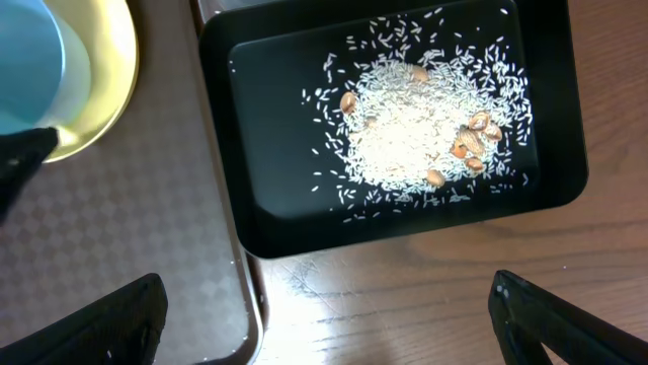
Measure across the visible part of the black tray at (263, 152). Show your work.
Real size ~ 27.9 cm
Edges: (216, 140), (575, 76)
Size in the image = sqrt((575 - 216)**2 + (140 - 76)**2) = 365 px
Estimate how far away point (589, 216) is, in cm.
29.1
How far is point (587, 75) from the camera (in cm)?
28.0
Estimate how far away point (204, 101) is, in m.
0.28
